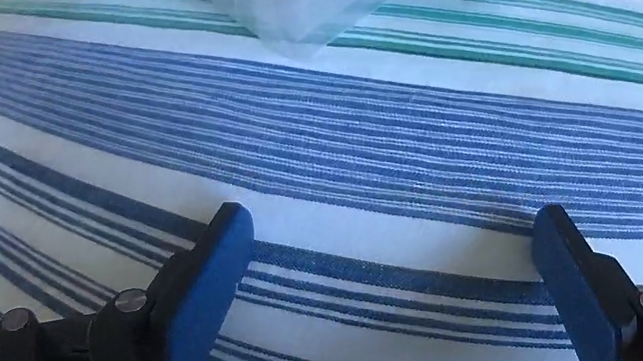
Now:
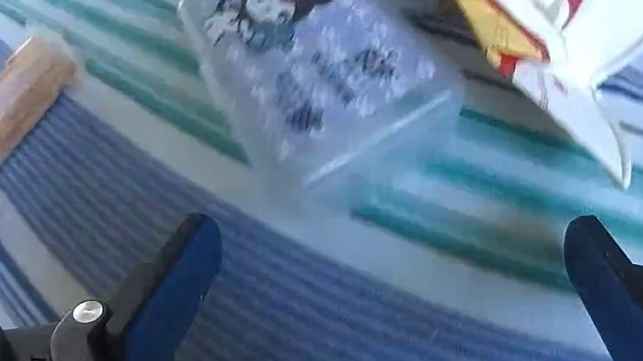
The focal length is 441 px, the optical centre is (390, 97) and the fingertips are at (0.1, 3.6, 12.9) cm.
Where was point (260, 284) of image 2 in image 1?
[269, 99]
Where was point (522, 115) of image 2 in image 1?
out of view
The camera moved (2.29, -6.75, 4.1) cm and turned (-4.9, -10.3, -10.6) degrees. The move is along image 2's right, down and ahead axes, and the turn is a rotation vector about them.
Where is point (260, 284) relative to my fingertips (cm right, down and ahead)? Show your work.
Match in image 1: (269, 99)
Lens distortion: too large to triangulate
Estimated depth ≈ 10.9 cm
Right of the camera ≈ -3.6 cm
Down from the camera ≈ 5.1 cm
Offset = (right, down, depth) - fingertips = (-3.6, 5.1, 10.9) - (0.1, 3.6, 12.9) = (-3.7, 1.5, -2.0) cm
Would closing now pinch that exact spot? maybe
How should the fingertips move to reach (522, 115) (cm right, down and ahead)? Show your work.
Match in image 1: out of view, so can't triangulate
Estimated depth ≈ 13.8 cm
Right of the camera ≈ 4.3 cm
Down from the camera ≈ 0.6 cm
Offset = (right, down, depth) - fingertips = (4.3, 0.6, 13.8) - (0.1, 3.6, 12.9) = (4.2, -3.0, 0.9) cm
Would closing now pinch that exact spot? no
